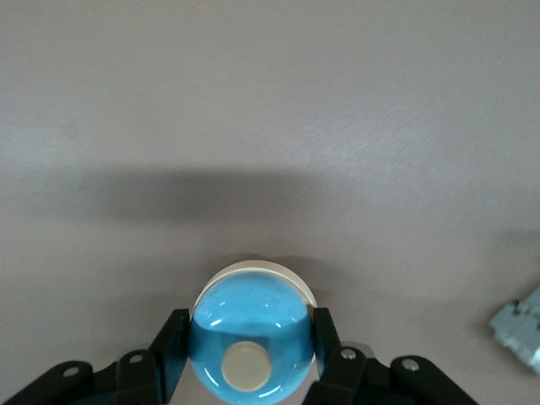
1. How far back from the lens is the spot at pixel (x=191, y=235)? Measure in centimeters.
I'd say 18.8 centimeters.
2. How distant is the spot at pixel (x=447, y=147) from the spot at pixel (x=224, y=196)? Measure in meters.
It comes to 0.126 meters.
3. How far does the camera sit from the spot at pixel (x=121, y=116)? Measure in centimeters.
Roughly 18.4 centimeters from the viewpoint.
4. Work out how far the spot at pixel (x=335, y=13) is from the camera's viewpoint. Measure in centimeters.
About 17.3 centimeters.
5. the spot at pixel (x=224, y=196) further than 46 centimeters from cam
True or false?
false
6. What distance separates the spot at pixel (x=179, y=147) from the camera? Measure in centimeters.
Approximately 18.4 centimeters.
